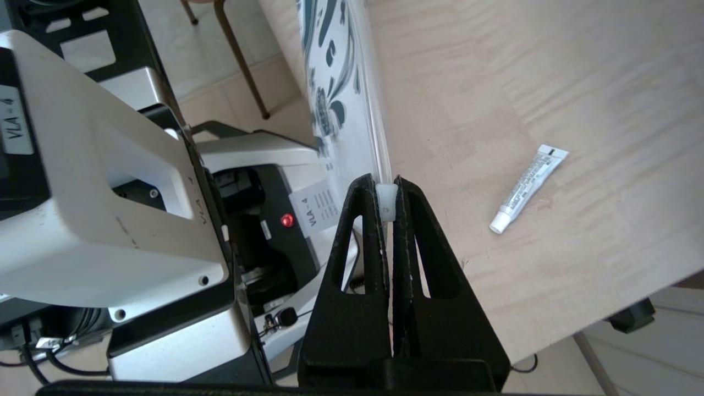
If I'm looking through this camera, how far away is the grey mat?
No grey mat in this image.
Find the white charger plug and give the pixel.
No white charger plug in view.
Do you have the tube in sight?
Yep.
